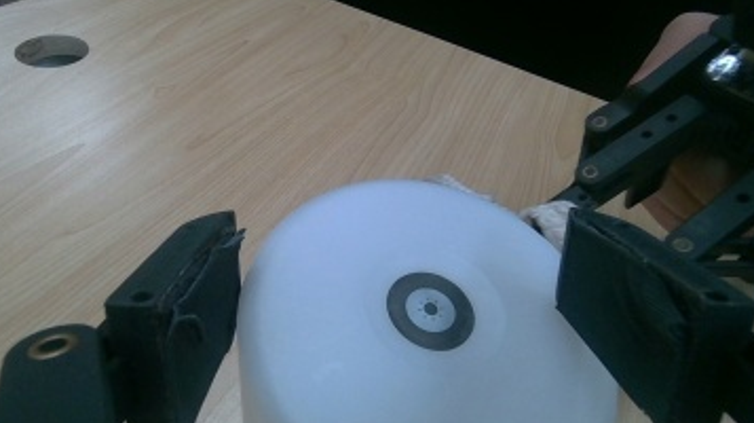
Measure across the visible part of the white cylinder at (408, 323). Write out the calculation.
Physical span ≈ 6.2 cm
Endpoints: (239, 323), (564, 323)
Span in pixels = 564 - 239 = 325 px
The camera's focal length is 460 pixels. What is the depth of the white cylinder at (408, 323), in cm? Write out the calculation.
Depth = focal length * physical span / span in pixels = 460 * 6.2 / 325 = 8.8 cm
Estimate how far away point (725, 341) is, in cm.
6.0
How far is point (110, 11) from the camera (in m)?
0.40
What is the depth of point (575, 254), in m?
0.08
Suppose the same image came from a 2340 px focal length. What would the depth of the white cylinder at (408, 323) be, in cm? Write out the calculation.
Depth = focal length * physical span / span in pixels = 2340 * 6.2 / 325 = 44.6 cm
